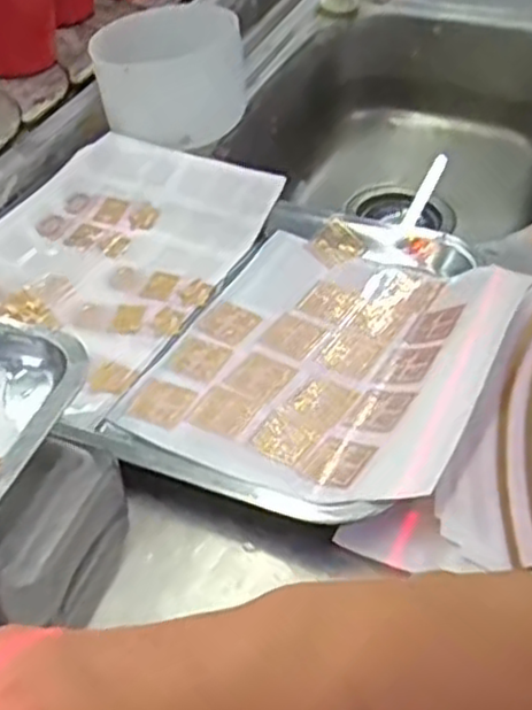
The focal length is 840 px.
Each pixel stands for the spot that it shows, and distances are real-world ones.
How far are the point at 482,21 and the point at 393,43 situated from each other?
0.110m

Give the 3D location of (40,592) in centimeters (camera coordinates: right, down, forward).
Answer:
(-9.9, 10.4, 36.2)

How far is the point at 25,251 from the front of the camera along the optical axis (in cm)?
59.8

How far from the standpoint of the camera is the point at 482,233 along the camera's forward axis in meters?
0.862

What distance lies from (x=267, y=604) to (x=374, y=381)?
29.0cm

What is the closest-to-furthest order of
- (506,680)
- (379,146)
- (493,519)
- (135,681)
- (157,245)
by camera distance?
(135,681), (506,680), (493,519), (157,245), (379,146)

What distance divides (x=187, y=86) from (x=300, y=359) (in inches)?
10.59

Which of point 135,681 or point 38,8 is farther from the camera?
point 38,8

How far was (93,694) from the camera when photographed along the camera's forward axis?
17.9 centimetres

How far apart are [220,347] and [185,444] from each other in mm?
86

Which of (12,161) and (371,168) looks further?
(371,168)

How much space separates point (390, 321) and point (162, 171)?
23.0cm

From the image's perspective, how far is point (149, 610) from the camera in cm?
40.2

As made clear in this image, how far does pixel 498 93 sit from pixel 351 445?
686 millimetres

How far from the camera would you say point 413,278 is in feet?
1.983

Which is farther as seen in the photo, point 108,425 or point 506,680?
point 108,425

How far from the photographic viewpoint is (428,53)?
1.025m

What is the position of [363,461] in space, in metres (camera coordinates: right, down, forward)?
(0.052, 0.057, 0.456)

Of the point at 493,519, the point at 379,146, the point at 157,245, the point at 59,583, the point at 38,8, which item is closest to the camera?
the point at 59,583

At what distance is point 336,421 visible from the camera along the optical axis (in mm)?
488

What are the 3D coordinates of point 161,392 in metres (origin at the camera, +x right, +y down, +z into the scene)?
(-0.063, 0.023, 0.506)

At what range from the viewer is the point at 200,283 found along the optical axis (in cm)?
58.7

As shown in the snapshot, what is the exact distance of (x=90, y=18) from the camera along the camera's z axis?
0.899 m
